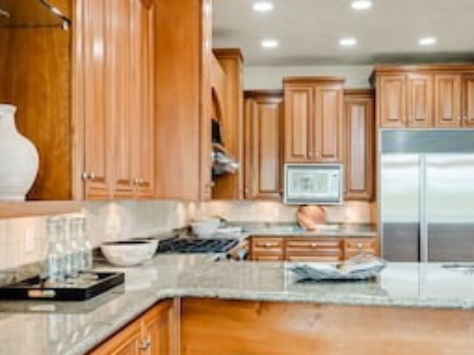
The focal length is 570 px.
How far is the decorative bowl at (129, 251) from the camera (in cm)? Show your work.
Opposite edges: (100, 250), (158, 245)
Actual size ≈ 32.5 cm
Size in pixels = √((158 - 100)² + (250 - 245)²) = 58 px
Distance from the camera = focal length · actual size / size in pixels = 570 · 32.5 / 58 = 319.4 cm
